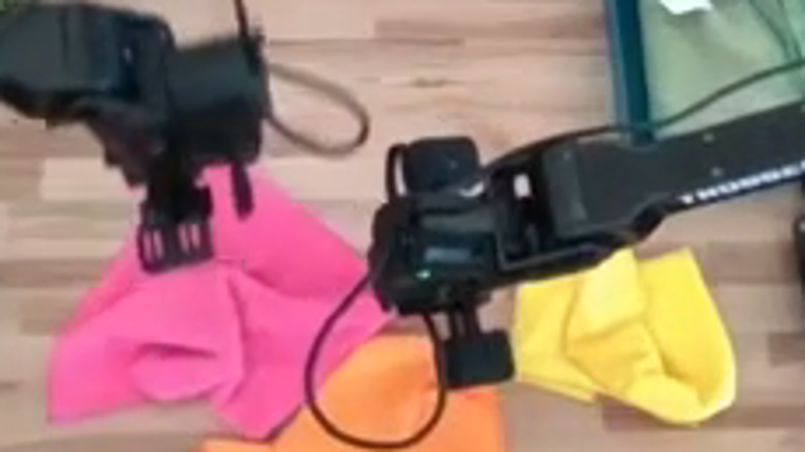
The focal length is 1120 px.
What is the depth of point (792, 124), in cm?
67.5
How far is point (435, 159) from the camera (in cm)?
88.7
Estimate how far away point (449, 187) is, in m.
0.885
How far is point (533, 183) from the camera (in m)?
0.741
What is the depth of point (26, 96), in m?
0.704
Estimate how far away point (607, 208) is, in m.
0.706
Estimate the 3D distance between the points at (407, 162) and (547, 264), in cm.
18.8
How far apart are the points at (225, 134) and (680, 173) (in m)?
0.334
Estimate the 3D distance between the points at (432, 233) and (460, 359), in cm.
15.5
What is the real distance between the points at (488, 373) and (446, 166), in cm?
16.3
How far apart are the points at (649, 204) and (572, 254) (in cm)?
5.9
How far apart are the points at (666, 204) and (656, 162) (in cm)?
2.8
